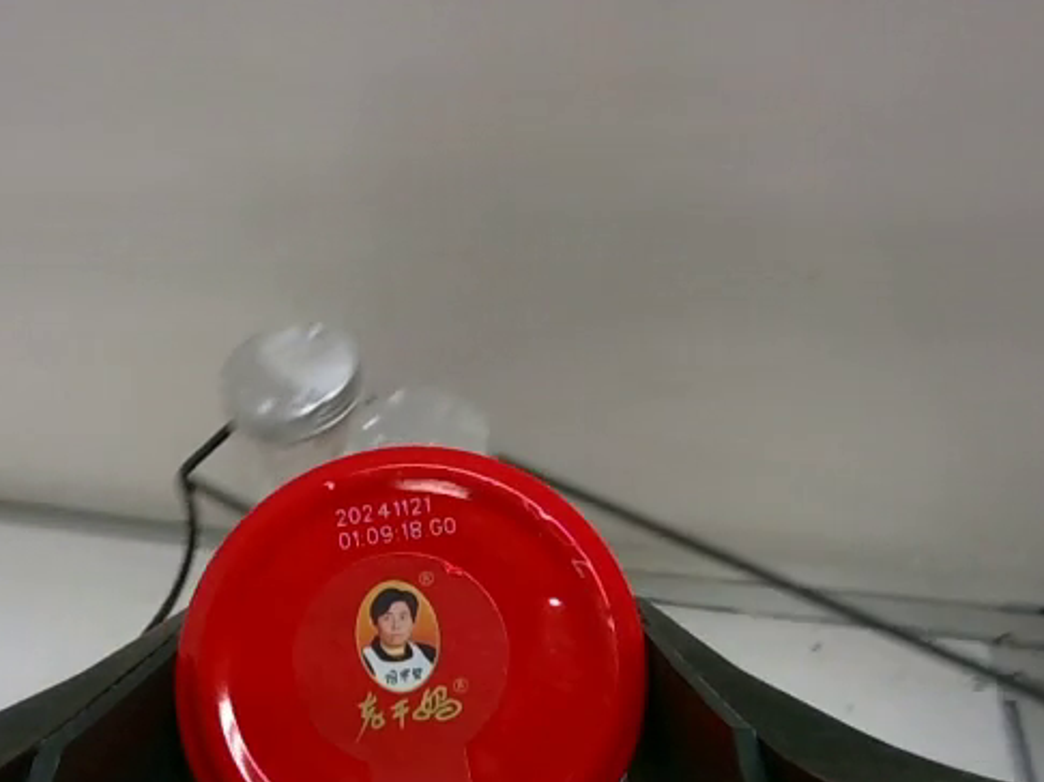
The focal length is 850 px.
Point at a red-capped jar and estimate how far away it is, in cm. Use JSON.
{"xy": [415, 684], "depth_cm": 11.0}
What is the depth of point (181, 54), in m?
0.39
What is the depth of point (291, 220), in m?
0.45
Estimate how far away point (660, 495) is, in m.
0.57
